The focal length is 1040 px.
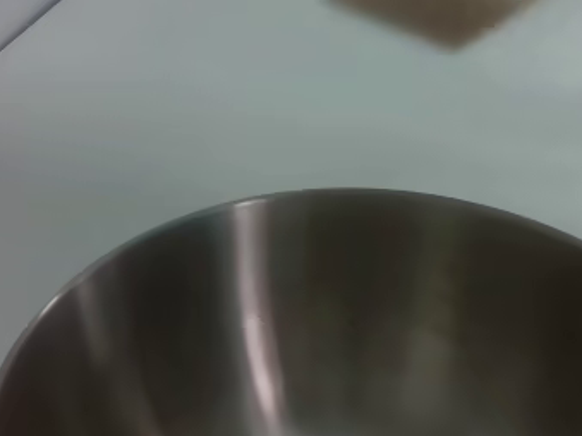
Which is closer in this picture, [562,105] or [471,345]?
[471,345]

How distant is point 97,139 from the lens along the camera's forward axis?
0.56 metres

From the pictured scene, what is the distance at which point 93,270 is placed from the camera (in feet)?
1.10

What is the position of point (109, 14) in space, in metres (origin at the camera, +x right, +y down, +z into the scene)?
(-0.121, -0.135, 0.687)

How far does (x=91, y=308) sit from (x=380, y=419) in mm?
123

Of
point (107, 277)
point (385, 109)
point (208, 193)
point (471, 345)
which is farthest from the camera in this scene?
point (385, 109)

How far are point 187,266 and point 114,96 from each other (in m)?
0.26

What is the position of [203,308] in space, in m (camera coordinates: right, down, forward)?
(-0.031, 0.032, 0.372)

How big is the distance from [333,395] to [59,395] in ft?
0.38

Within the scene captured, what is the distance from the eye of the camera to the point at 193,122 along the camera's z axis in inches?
22.83

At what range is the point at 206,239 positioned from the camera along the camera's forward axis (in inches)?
14.46

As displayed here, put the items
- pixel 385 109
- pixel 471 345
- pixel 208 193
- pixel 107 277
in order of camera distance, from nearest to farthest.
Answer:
pixel 107 277 < pixel 471 345 < pixel 208 193 < pixel 385 109

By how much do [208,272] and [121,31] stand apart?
0.34 meters

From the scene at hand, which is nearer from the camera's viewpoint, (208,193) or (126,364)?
(126,364)

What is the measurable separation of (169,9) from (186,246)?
364mm

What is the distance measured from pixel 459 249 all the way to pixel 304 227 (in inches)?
2.18

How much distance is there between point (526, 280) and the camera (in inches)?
14.53

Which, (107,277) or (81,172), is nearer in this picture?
(107,277)

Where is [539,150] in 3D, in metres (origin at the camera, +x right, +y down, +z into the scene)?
(0.131, -0.036, 0.562)

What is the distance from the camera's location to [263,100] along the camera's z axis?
60.0cm

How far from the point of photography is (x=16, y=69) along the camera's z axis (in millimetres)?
626

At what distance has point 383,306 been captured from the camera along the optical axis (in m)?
0.39

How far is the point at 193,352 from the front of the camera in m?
0.37
